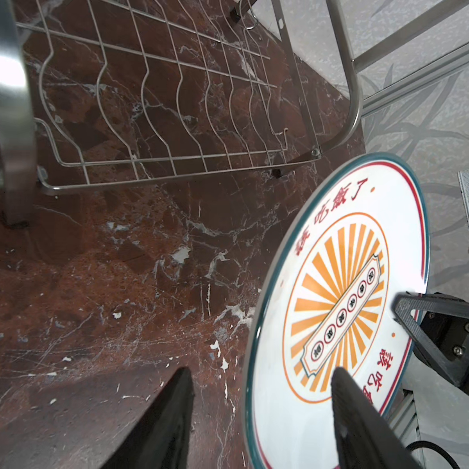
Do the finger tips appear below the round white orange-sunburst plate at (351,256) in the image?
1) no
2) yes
2)
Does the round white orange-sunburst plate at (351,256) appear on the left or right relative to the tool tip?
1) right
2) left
1)
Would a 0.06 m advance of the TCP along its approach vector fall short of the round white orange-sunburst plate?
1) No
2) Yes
2)
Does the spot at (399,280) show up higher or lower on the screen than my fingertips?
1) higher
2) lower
1)
